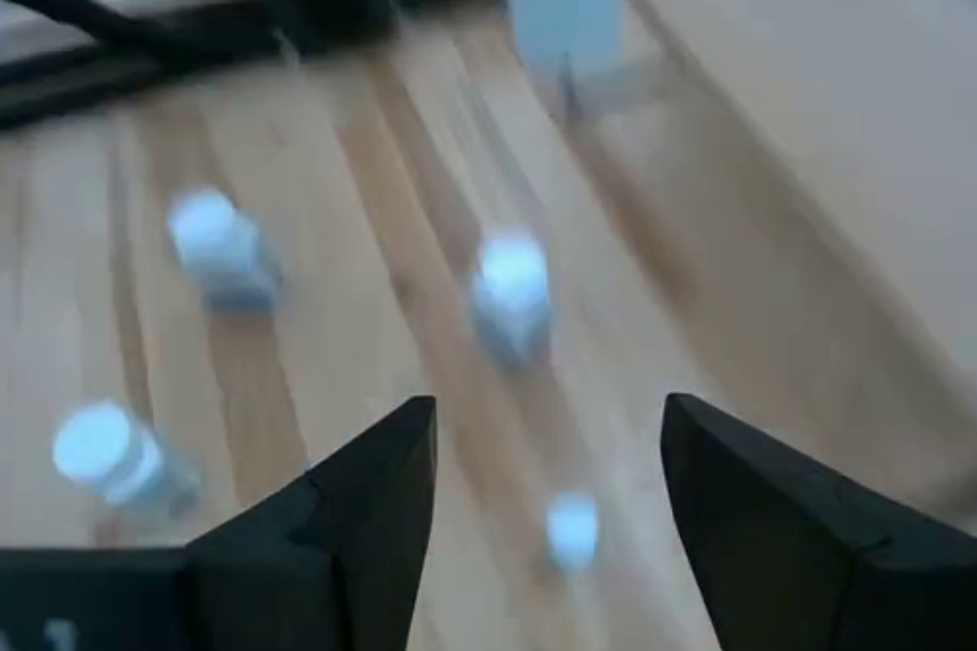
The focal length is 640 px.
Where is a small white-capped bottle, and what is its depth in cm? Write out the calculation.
Pixel: (223, 254)
Edges: (185, 269), (260, 238)
Size in the image = √((260 − 185)² + (269 − 238)²) = 81 px
True size ≈ 5.2 cm
Depth = focal length × true size / size in the image = 640 × 5.2 / 81 = 41.1 cm
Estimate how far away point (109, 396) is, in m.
0.435
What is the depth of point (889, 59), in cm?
37.9
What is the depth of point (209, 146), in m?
0.554
